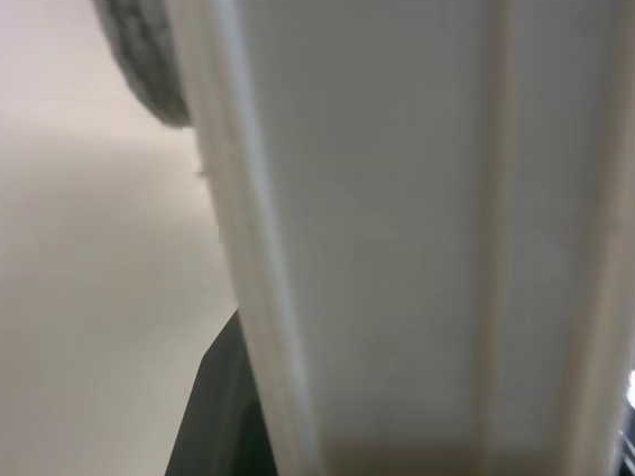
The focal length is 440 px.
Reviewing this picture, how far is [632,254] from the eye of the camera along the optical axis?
0.050m

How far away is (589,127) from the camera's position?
4.6 cm

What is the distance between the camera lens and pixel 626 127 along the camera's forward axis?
0.045 m

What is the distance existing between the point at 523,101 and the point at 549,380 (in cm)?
3.6

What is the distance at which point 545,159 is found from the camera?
47 millimetres

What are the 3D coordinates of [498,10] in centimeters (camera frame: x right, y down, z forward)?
(1.8, -2.3, 4.3)

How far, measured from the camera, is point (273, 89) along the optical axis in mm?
47

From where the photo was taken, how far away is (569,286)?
0.052 m

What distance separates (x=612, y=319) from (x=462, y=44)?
0.124 feet

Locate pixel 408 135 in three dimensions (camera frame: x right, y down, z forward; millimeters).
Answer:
(10, -11, 48)

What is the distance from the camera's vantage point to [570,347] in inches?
2.17

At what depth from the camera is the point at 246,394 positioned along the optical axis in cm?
6.2

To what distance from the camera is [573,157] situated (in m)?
0.047

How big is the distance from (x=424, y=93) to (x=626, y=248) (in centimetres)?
3.0

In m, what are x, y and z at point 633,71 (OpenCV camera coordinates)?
(0.032, -0.017, 0.043)
